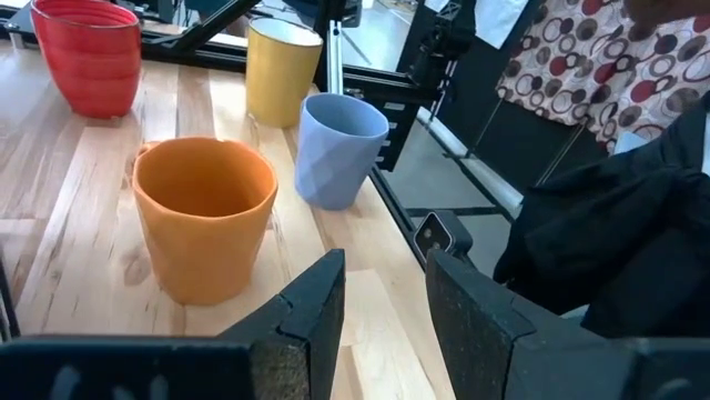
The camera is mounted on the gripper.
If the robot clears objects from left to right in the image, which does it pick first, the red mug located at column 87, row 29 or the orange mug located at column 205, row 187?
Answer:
the red mug
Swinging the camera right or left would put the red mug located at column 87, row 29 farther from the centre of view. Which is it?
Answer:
right
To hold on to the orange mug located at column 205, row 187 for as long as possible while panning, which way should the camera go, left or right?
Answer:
left
